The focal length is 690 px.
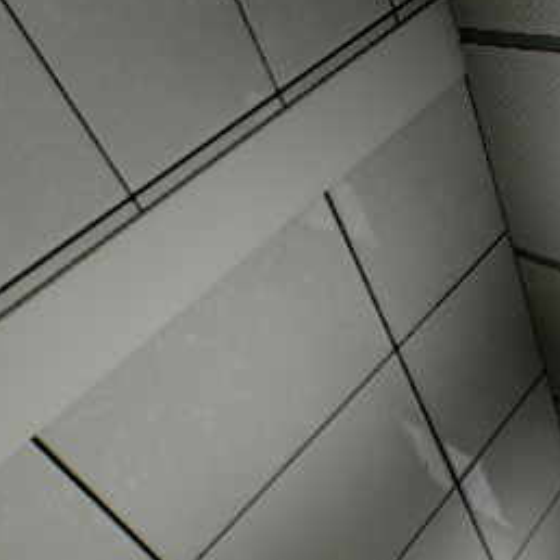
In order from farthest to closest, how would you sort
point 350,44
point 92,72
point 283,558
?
point 283,558 > point 350,44 > point 92,72

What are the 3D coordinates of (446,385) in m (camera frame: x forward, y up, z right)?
(2.83, -0.42, 0.69)

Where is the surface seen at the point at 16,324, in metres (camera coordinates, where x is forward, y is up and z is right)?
(1.69, -0.09, -0.57)

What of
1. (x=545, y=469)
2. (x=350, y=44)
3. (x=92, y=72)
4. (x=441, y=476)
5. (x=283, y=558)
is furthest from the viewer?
(x=545, y=469)

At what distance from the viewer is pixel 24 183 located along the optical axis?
1.61m

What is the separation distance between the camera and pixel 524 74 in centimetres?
207

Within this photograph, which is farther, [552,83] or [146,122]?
[552,83]

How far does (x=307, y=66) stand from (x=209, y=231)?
54 centimetres

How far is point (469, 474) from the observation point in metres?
3.16

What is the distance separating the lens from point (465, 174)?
2490mm

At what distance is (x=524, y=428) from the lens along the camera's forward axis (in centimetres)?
335

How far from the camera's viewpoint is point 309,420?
241 cm

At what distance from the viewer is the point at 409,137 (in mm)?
2256

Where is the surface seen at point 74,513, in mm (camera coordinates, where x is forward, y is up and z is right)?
(1992, -585, -506)

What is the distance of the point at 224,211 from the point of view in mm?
1902

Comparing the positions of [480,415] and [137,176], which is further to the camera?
[480,415]

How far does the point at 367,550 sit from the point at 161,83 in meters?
2.02

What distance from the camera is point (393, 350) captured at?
2.56 metres

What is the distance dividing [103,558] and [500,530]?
2170 mm

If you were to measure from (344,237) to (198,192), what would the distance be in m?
0.58

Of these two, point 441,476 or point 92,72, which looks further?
point 441,476

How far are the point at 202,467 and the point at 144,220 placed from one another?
0.82 meters

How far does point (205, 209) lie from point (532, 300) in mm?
1706
